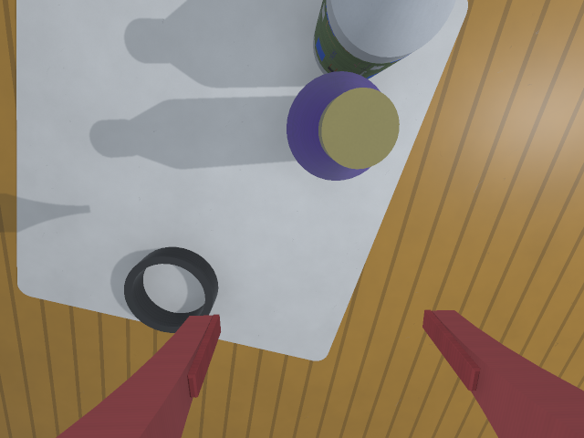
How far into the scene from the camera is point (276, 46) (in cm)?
25.0

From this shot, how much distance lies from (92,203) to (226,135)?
15.7cm

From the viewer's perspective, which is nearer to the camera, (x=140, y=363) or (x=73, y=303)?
(x=73, y=303)

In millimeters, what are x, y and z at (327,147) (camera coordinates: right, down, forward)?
(14, -28, 112)

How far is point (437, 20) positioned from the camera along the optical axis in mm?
143

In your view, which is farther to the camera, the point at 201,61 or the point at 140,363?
the point at 140,363

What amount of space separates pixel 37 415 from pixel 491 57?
0.676 meters

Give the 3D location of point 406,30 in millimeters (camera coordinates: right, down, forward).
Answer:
(56, -93, 140)

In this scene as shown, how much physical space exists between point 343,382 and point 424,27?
38.5 cm

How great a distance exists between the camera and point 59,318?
0.338m

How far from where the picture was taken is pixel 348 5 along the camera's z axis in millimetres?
141

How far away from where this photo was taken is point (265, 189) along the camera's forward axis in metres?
0.289

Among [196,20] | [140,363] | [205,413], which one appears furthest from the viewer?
[205,413]

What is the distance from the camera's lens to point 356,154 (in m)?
0.113

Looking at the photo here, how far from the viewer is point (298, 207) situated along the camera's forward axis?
296mm

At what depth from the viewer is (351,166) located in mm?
114

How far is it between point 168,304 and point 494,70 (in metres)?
0.408
